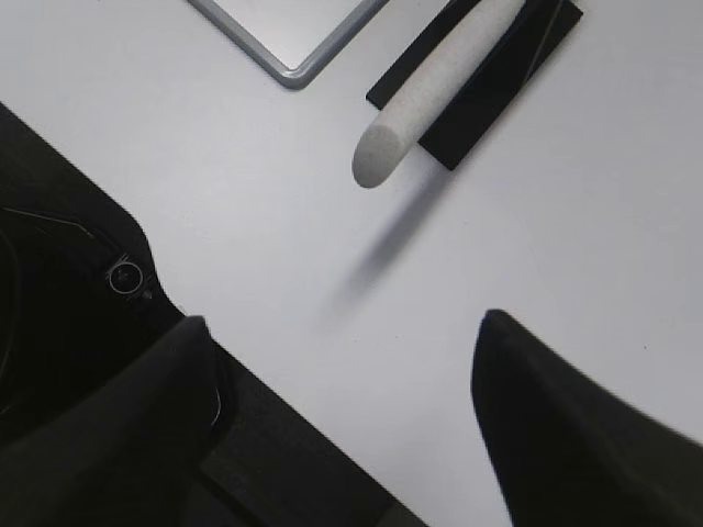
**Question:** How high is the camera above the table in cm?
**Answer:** 34.6 centimetres

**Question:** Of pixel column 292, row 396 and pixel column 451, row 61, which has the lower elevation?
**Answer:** pixel column 292, row 396

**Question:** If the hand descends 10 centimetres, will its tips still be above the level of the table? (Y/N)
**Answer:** Y

